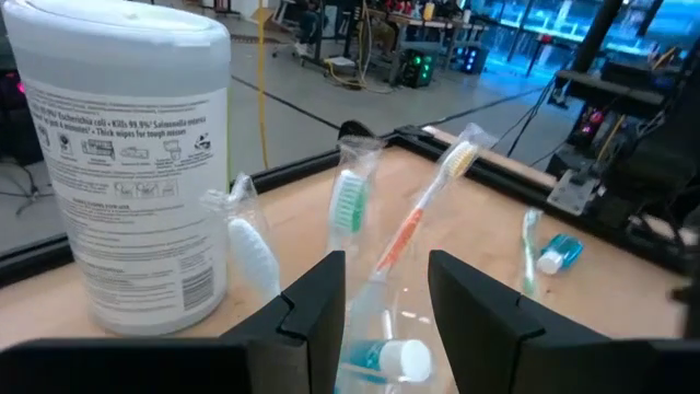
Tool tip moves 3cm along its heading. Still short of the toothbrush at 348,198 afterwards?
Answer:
Yes
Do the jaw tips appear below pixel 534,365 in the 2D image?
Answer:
No
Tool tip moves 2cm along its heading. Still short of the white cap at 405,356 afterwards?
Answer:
Yes
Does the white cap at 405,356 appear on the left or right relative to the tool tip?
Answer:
Right
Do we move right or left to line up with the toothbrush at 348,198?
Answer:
Left
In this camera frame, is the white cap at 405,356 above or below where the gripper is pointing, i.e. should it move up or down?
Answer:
Down
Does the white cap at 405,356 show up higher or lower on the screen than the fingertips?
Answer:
Lower
